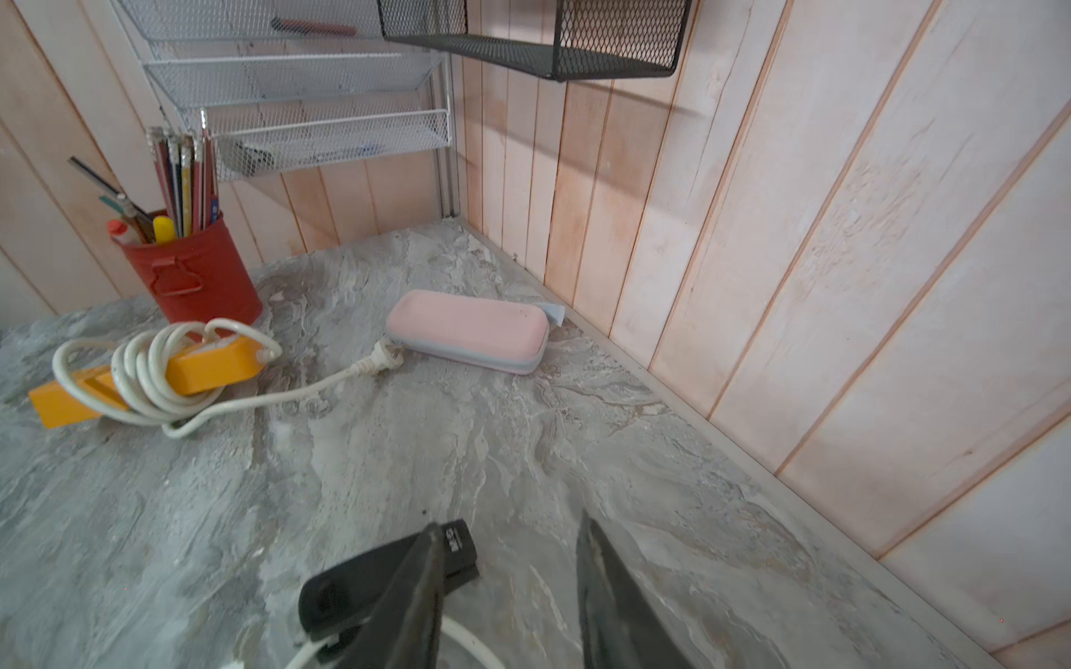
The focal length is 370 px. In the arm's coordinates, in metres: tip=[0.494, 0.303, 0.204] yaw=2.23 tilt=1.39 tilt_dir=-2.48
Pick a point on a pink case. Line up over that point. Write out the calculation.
Pink case: pixel (488, 333)
Going straight down, the gripper lands: below the image
Offset right in the image ≈ -0.028 m
Offset up in the image ≈ 0.263 m
Image right, in the arm's axes = (cos(yaw), sin(yaw)) = (cos(2.23), sin(2.23)) = (-0.612, 0.790)
Image up, in the arm's axes = (-sin(yaw), cos(yaw)) = (-0.790, -0.612)
Move = offset right × image right + offset up × image up = -0.028 × (-0.612, 0.790) + 0.263 × (-0.790, -0.612) = (-0.191, -0.183) m
New position = tip + move = (0.494, 0.303) + (-0.191, -0.183) = (0.303, 0.120) m
Distance to move = √((-0.191)² + (-0.183)²) = 0.265 m
Lined up to begin with (within 0.02 m)? 0.265 ≥ 0.02, so no
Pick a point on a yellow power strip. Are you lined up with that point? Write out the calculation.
Yellow power strip: pixel (202, 368)
Going straight down, the gripper lands: below the image
Offset right in the image ≈ -0.270 m
Offset up in the image ≈ 0.192 m
Image right, in the arm's axes = (cos(yaw), sin(yaw)) = (cos(2.23), sin(2.23)) = (-0.612, 0.790)
Image up, in the arm's axes = (-sin(yaw), cos(yaw)) = (-0.790, -0.612)
Move = offset right × image right + offset up × image up = -0.270 × (-0.612, 0.790) + 0.192 × (-0.790, -0.612) = (0.014, -0.331) m
New position = tip + move = (0.494, 0.303) + (0.014, -0.331) = (0.508, -0.028) m
Distance to move = √(0.014² + (-0.331)²) = 0.331 m
Lined up (within 0.02 m)? 0.331 ≥ 0.02, so no
